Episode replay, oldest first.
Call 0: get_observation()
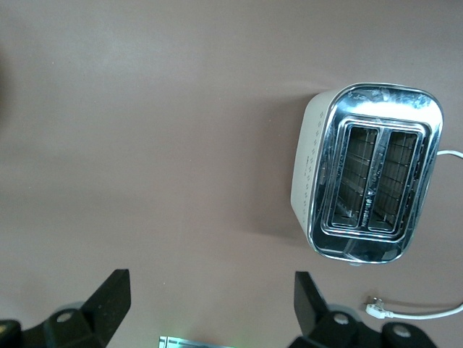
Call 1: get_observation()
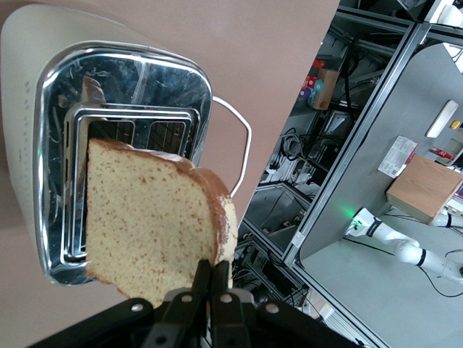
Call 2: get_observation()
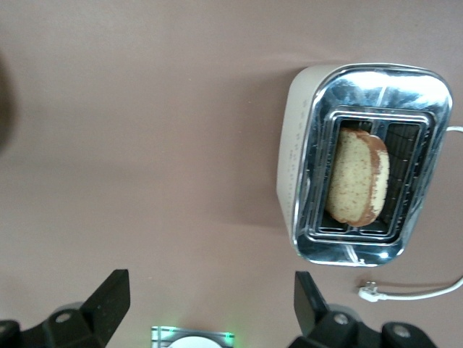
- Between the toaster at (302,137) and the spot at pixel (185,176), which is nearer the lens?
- The toaster at (302,137).
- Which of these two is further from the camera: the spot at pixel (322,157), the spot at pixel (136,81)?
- The spot at pixel (136,81).
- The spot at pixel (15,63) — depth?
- 17.9 inches.
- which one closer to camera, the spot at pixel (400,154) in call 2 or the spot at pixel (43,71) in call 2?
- The spot at pixel (400,154) in call 2.
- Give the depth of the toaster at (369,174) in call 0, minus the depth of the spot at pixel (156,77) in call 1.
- 6.1 inches.
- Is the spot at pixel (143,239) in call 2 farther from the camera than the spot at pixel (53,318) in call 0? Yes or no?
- Yes.
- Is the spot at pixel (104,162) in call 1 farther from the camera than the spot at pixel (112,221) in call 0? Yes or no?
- No.
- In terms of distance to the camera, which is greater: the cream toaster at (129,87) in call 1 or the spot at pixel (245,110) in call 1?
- The spot at pixel (245,110) in call 1.
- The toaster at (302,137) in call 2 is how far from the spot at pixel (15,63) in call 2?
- 18.9 inches.
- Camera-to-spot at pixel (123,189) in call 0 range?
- 23.0 inches.
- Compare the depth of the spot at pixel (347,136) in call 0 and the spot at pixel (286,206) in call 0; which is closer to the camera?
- The spot at pixel (347,136) in call 0.
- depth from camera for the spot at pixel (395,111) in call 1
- 49.3 inches.
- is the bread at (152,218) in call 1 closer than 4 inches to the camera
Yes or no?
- No.
